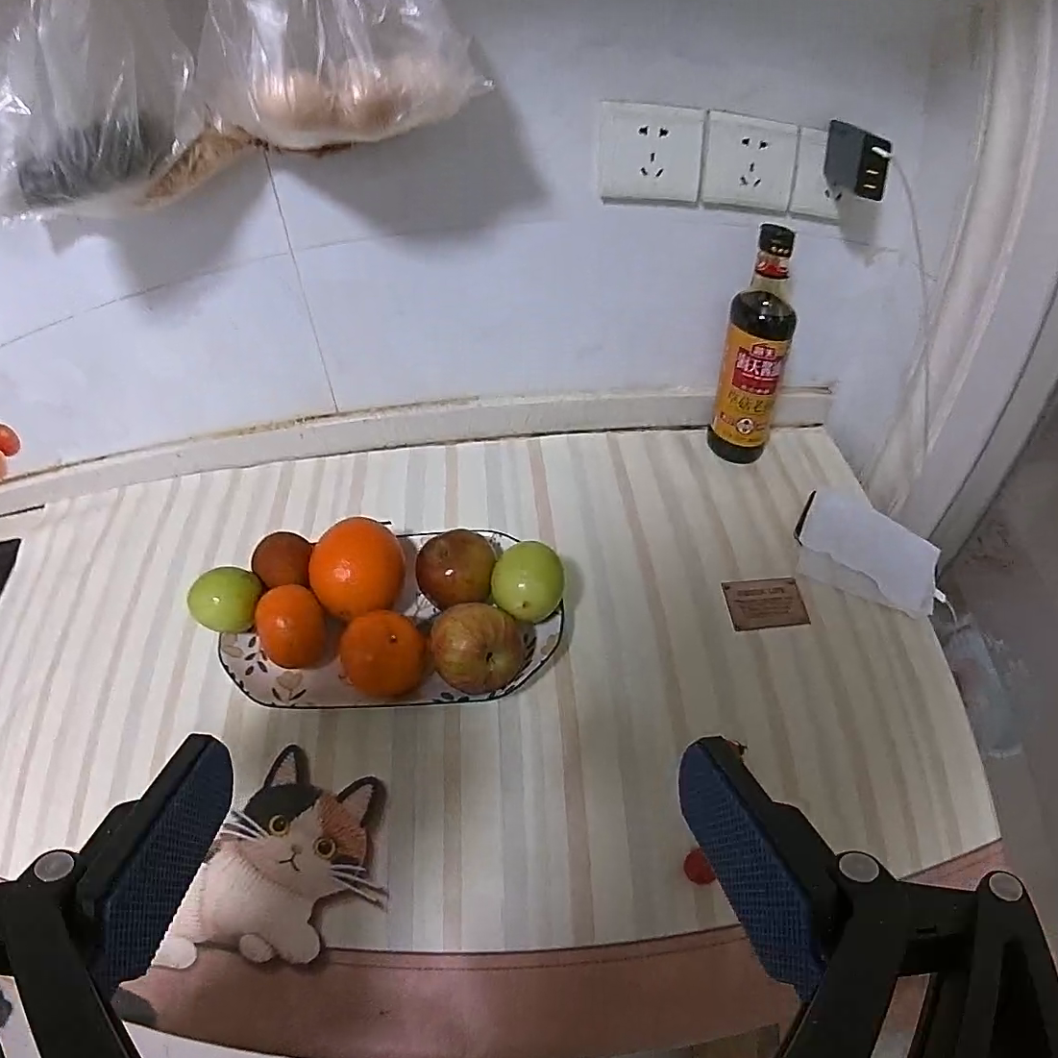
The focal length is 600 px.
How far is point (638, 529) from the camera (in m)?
0.527
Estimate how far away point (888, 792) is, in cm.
34.8
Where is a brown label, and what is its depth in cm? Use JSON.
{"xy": [758, 602], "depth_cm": 46.5}
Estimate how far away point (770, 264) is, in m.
0.407
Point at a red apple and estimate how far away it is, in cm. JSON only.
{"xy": [476, 642], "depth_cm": 39.8}
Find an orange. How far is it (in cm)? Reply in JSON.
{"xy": [358, 559], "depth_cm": 44.1}
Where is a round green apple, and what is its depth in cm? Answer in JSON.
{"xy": [529, 572], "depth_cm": 42.4}
